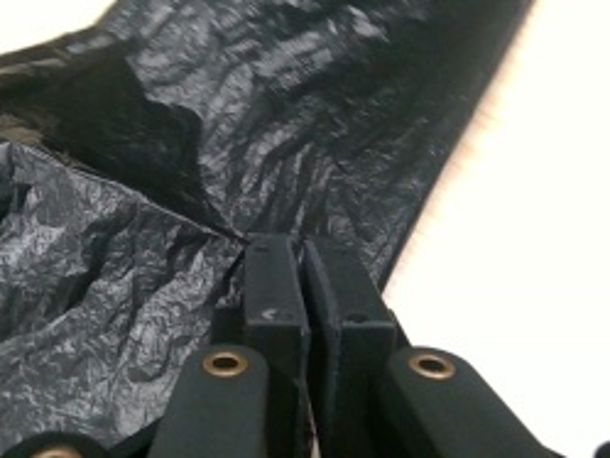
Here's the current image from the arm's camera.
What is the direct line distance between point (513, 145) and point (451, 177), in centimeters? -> It's about 2.3 centimeters.
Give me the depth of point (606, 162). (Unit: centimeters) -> Estimated at 17.1 centimeters.
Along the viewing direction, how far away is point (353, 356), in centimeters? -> Around 7.6 centimeters.
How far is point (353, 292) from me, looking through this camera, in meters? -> 0.083 meters, roughly.
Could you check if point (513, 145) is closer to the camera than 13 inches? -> Yep
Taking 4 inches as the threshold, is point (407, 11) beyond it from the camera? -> Yep
